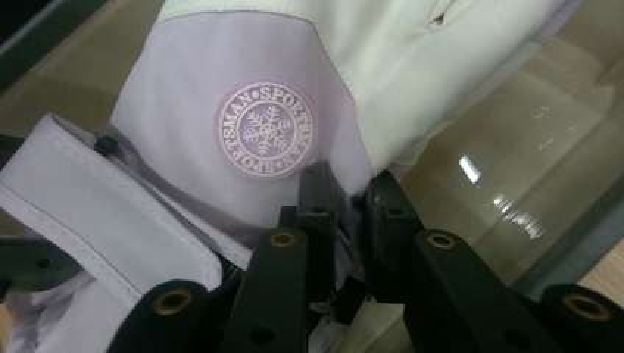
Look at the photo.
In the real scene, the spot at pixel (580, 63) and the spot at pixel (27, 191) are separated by 8.7in, point to point.
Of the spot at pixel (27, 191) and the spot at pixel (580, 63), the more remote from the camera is the spot at pixel (580, 63).
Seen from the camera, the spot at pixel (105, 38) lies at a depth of 6.0in.
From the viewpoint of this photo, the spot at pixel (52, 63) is 5.7in away.
